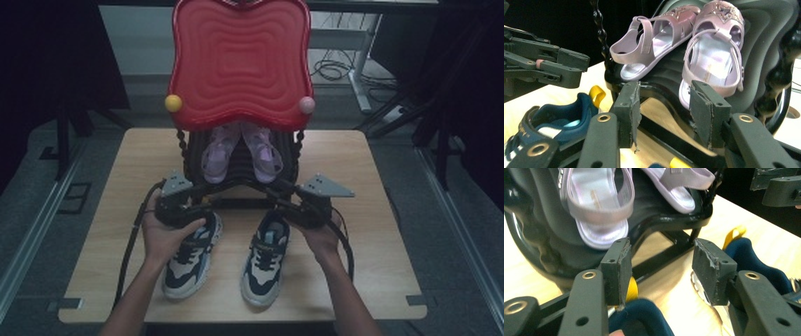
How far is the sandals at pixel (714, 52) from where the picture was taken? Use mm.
Approximately 210 mm.

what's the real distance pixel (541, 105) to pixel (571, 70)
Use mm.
Approximately 294 mm.

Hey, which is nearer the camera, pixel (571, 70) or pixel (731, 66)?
Pixel (571, 70).

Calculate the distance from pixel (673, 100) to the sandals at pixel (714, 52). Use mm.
Approximately 87 mm.

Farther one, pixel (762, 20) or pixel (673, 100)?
Pixel (762, 20).

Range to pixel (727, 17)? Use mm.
Approximately 195 mm.

